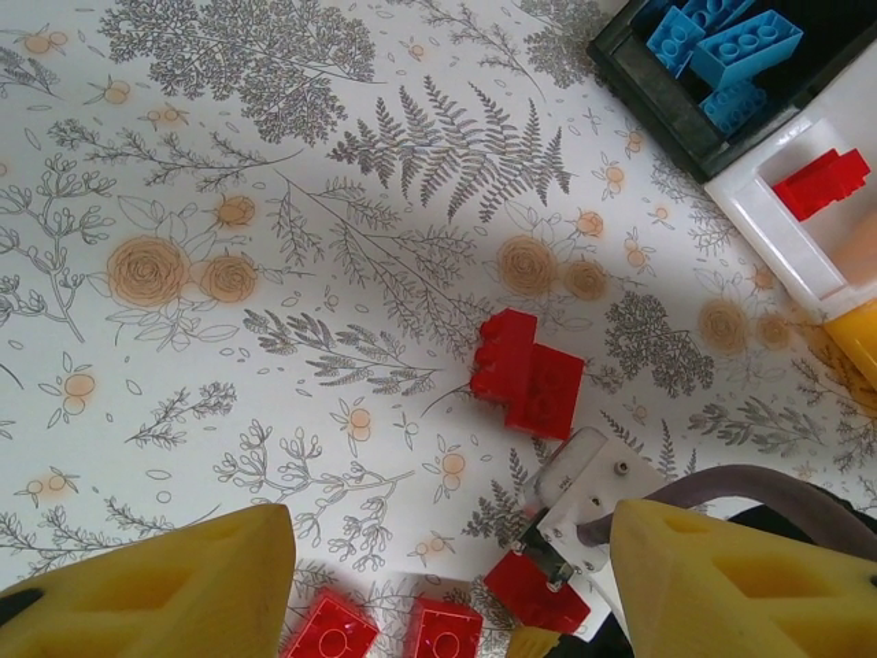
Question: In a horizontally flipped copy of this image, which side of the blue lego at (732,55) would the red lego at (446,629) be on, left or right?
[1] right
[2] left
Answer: 1

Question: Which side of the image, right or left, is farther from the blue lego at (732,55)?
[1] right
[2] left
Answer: 2

